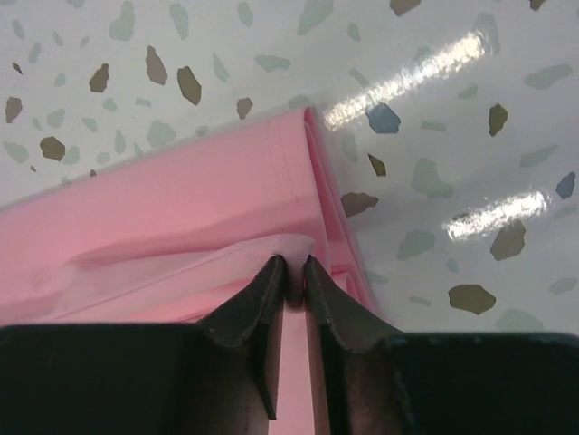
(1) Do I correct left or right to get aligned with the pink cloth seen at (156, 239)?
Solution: Hmm, left.
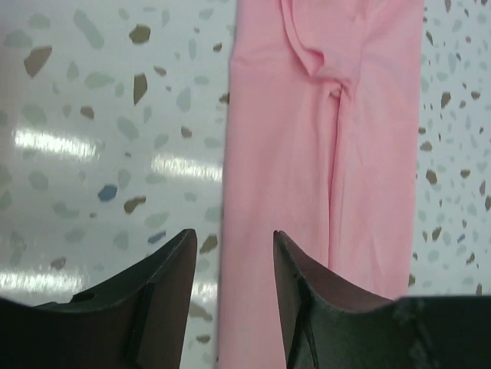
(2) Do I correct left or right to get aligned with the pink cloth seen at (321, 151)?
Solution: Hmm, right.
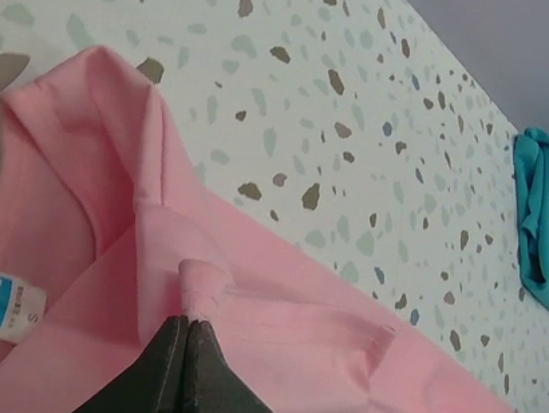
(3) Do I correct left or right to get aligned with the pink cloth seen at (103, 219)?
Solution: Hmm, left.
